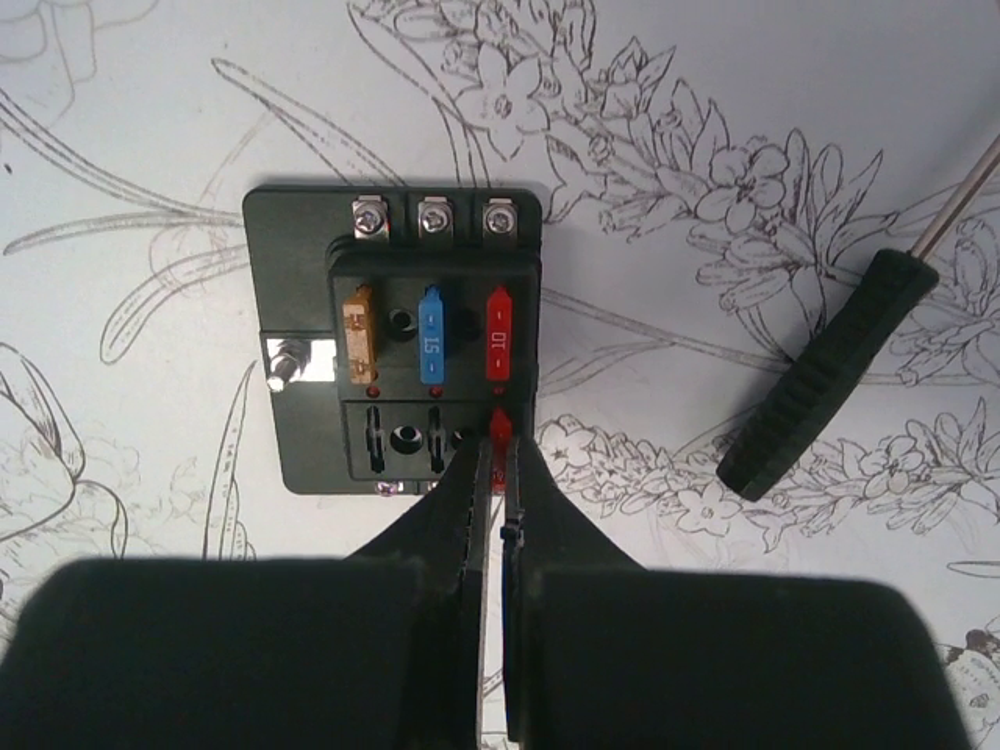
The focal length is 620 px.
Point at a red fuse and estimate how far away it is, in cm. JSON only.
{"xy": [497, 305], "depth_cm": 14.0}
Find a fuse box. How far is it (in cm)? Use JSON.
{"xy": [397, 292], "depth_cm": 14.4}
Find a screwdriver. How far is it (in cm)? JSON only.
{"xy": [824, 375], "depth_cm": 15.5}
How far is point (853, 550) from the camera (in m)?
0.20
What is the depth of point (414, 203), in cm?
14.5
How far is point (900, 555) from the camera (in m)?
0.20
